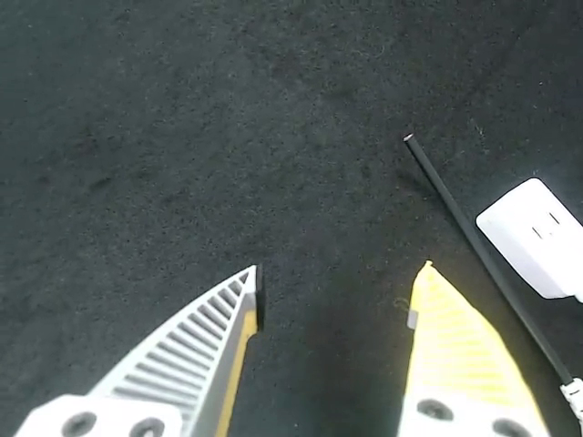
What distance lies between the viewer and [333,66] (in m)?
0.223

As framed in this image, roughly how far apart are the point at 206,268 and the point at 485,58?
0.190m

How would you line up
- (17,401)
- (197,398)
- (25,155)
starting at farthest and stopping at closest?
(25,155), (17,401), (197,398)

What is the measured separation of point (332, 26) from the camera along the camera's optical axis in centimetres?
23.1

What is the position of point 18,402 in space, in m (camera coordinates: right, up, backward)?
(-0.103, -0.074, -0.161)

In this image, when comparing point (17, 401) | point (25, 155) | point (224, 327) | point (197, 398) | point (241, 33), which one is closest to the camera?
point (197, 398)

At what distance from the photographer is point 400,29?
0.234 metres

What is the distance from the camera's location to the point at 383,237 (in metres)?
0.195

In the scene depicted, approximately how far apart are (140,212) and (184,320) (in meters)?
0.101

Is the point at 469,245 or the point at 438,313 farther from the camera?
the point at 469,245

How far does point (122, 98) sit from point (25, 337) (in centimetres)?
11.7

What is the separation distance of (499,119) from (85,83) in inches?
8.44

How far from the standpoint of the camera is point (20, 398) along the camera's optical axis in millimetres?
162

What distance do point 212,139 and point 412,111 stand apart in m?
0.105

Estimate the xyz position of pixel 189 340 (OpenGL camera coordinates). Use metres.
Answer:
(-0.021, -0.029, -0.096)

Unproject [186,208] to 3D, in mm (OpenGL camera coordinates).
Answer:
(-44, 2, -192)

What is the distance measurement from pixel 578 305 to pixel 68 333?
0.744ft

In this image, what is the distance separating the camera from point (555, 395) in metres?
0.179

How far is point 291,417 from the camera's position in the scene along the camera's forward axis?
0.551 ft

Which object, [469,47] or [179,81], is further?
[469,47]

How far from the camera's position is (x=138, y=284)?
179 millimetres

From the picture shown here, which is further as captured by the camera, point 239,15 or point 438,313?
point 239,15

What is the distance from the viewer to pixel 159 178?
0.641ft
